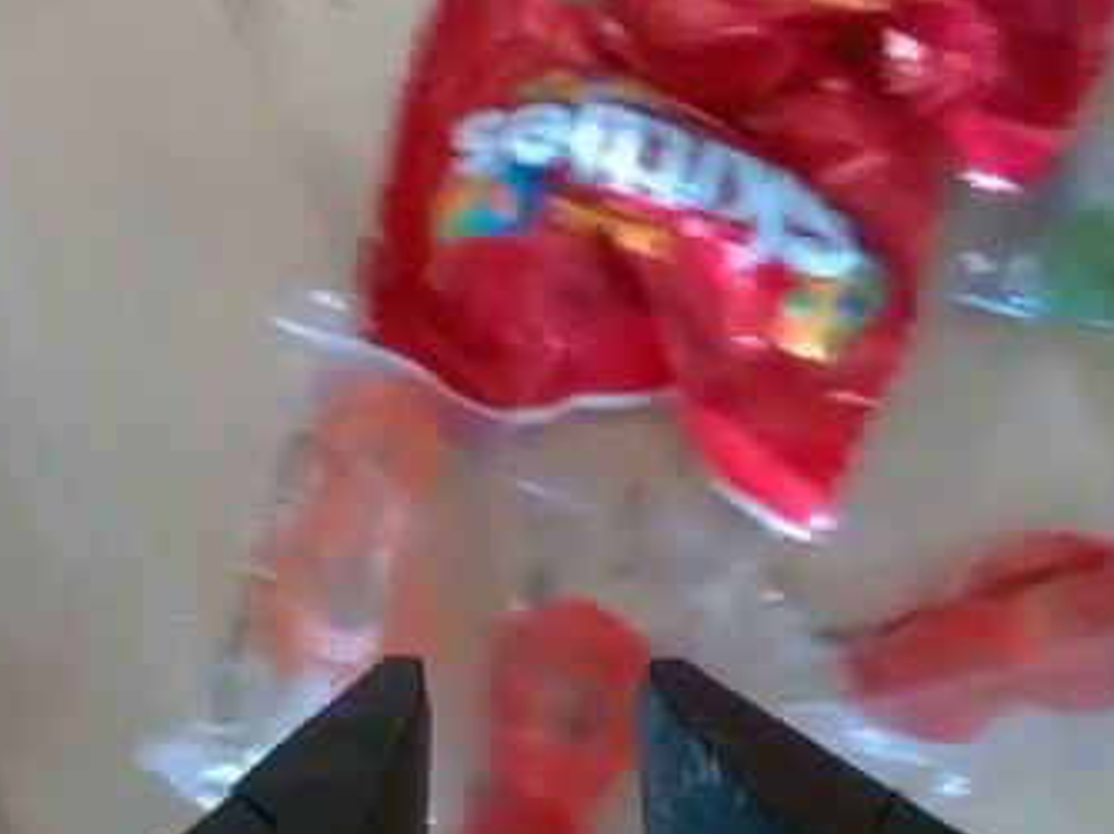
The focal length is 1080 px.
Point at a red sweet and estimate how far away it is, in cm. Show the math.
Position in the image: (625, 251)
Edge pixels: (389, 175), (910, 331)
Span in the image = sqrt((910 - 389)^2 + (331 - 175)^2) = 544 px
Actual span: about 7.2 cm
Depth = focal length * actual span / span in the image = 1080 * 7.2 / 544 = 14.3 cm
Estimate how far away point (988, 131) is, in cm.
14.3
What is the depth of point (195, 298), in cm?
16.0
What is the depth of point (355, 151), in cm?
16.3
